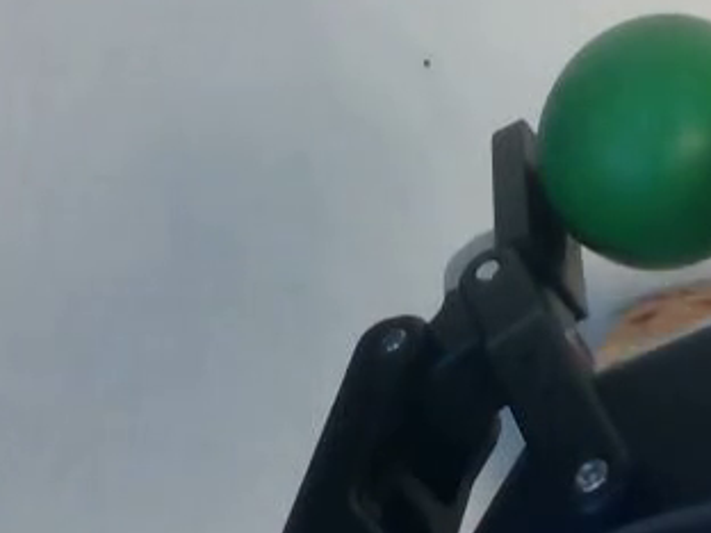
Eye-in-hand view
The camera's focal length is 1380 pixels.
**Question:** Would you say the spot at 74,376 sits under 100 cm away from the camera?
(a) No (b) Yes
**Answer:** b

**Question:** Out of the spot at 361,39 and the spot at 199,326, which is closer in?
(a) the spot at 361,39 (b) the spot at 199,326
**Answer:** a

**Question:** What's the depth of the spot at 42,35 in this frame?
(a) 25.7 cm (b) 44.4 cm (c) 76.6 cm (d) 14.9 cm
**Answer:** b

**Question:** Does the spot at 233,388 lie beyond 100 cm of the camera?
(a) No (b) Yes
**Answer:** a

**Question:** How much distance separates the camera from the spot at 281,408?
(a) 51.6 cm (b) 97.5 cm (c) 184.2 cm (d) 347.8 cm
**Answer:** a

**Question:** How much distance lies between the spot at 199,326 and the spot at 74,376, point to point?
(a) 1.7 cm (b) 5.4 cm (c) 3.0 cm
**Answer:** b

